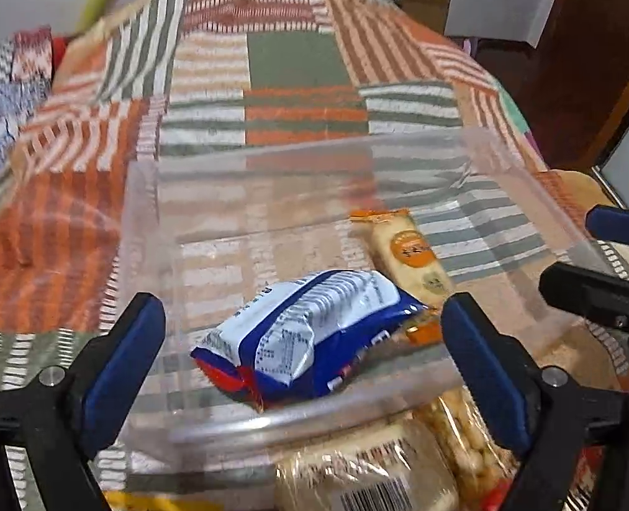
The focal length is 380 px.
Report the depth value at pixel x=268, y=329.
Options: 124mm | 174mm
174mm
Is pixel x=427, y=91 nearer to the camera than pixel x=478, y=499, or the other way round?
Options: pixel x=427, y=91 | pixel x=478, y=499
pixel x=478, y=499
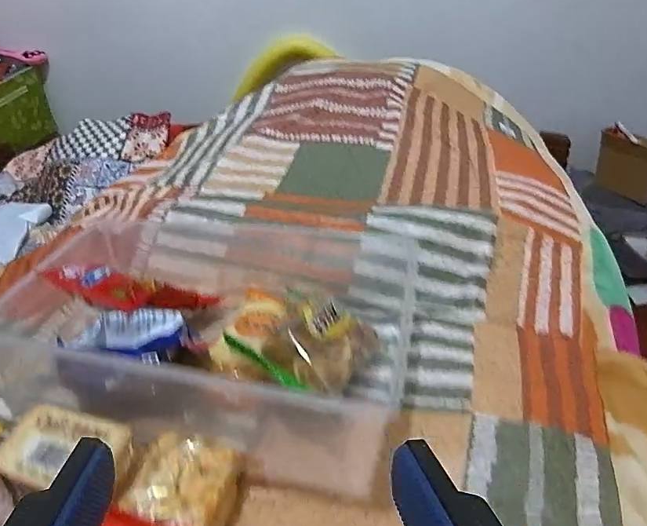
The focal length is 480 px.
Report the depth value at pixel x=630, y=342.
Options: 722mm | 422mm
422mm
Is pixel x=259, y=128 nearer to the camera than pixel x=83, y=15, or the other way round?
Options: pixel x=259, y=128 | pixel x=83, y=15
pixel x=259, y=128
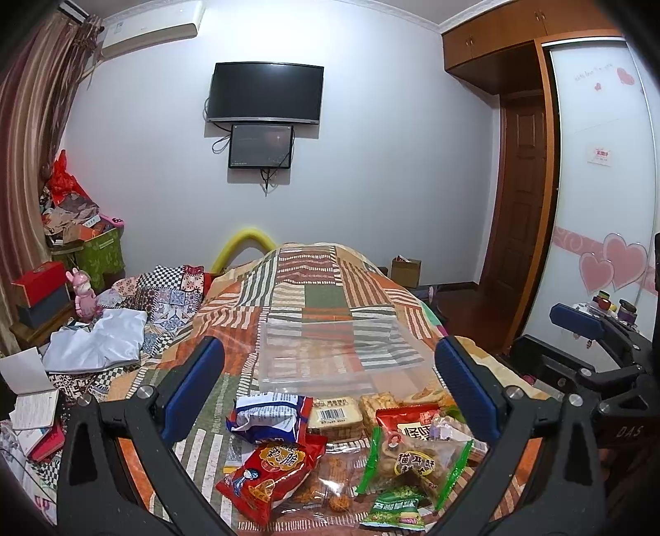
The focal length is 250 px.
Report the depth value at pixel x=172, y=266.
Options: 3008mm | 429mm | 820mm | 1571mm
1571mm
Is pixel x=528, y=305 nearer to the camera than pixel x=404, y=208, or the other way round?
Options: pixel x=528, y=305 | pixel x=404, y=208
pixel x=528, y=305
